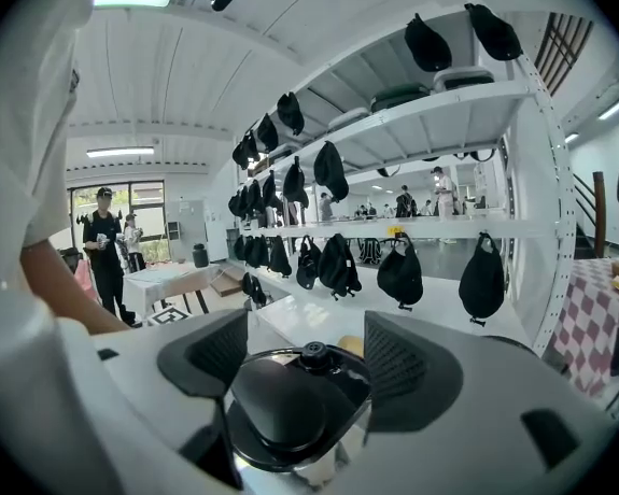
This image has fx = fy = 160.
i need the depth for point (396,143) Estimated at 2.3 feet.
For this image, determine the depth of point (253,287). 4.7 feet or so.
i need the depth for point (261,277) Somewhere near 4.3 feet.
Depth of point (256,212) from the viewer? The camera is 4.2 feet from point (256,212).
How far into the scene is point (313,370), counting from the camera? Approximately 0.6 feet.
